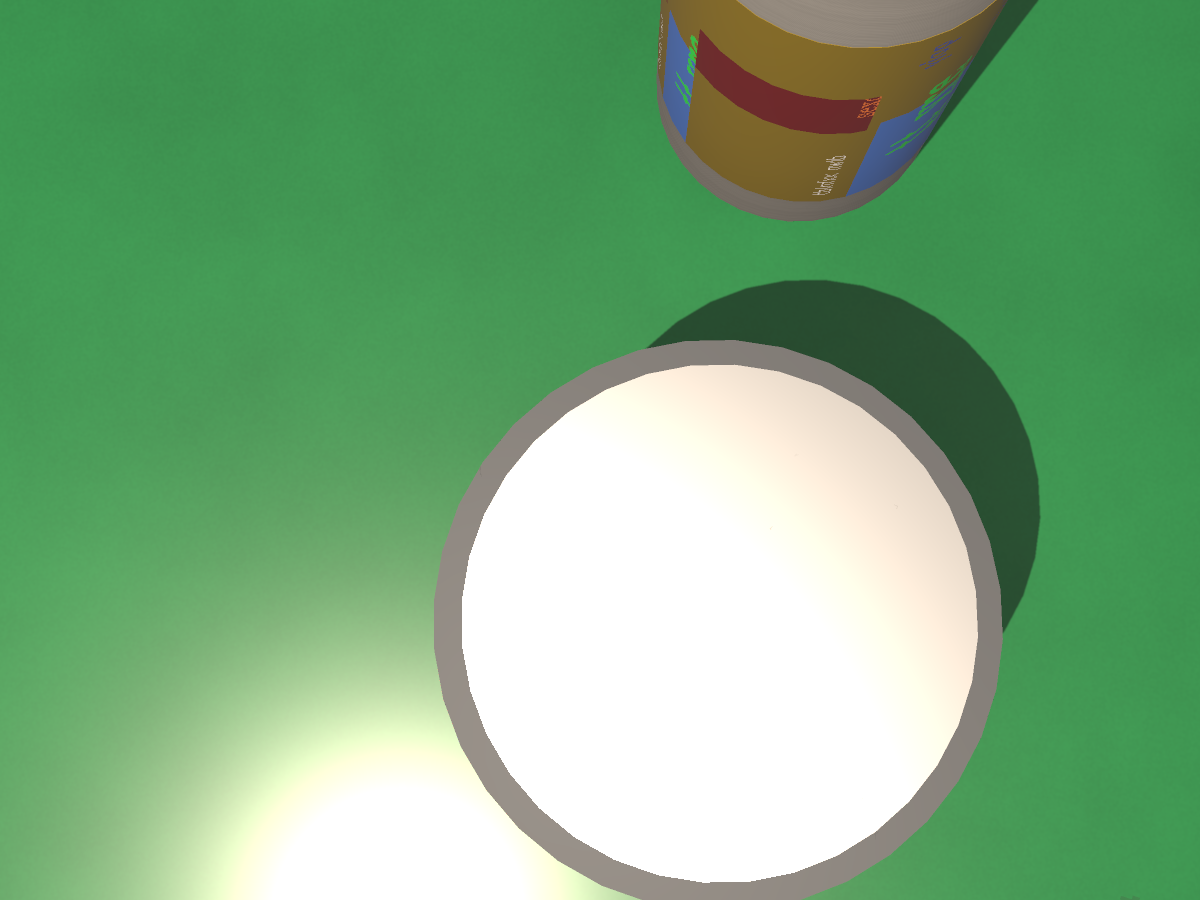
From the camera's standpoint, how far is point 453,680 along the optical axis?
9.05 inches

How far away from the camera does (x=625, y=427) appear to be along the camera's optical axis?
23.1 centimetres

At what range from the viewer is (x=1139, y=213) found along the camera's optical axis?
347 millimetres

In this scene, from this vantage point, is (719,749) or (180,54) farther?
(180,54)

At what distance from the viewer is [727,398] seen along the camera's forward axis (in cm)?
23.2

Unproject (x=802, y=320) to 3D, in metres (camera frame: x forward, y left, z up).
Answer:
(0.345, -0.039, 0.025)

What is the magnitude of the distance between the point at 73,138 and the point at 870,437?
0.192 metres

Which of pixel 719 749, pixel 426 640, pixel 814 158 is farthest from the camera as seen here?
pixel 426 640

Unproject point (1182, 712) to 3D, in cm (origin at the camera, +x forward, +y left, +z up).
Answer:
(33.5, -10.9, -4.9)

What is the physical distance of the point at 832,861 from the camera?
0.225 m

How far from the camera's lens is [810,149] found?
0.300m

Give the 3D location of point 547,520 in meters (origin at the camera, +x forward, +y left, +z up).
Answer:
(0.230, 0.007, -0.009)

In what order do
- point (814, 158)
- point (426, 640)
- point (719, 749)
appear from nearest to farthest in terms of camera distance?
1. point (719, 749)
2. point (814, 158)
3. point (426, 640)

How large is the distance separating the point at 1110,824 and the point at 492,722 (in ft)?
0.510

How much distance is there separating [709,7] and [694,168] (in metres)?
0.080

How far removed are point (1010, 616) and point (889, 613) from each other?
0.117 metres

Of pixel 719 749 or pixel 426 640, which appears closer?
pixel 719 749

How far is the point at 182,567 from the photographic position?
340 millimetres

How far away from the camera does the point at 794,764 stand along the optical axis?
0.226m

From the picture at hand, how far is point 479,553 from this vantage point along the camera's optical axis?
0.753 ft

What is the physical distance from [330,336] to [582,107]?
0.067 m

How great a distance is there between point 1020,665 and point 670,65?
12.9 centimetres
